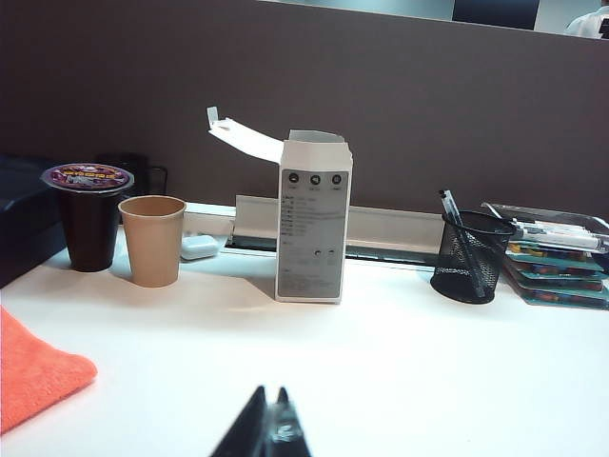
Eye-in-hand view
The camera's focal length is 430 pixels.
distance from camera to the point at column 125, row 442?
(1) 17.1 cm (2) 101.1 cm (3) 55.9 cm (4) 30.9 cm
4
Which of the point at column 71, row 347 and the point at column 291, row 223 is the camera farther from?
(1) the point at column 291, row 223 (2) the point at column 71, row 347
1
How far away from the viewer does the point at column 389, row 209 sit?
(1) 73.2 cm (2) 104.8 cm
1
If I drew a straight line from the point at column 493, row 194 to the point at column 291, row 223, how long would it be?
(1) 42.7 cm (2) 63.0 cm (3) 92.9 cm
1
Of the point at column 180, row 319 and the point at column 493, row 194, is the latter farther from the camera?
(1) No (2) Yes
2
